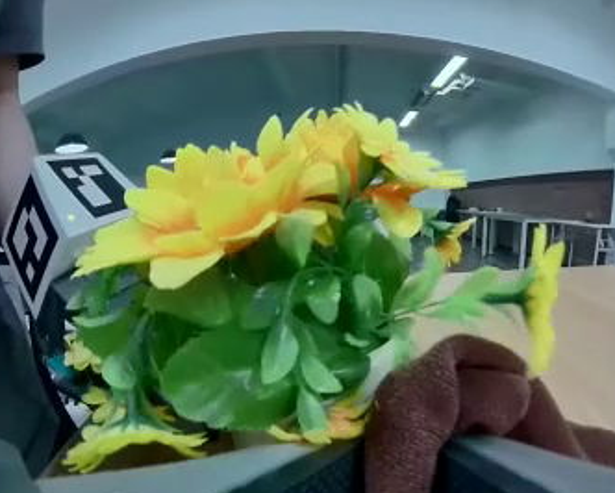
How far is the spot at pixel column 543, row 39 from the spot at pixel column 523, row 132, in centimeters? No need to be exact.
257 centimeters
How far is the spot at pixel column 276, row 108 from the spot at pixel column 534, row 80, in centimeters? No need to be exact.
524 centimeters
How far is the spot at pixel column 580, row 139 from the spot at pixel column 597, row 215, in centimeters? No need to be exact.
107 centimeters
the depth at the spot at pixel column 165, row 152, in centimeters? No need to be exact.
680 centimeters
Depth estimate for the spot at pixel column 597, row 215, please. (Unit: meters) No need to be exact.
2.18 meters
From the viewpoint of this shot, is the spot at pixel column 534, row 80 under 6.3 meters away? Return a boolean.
true
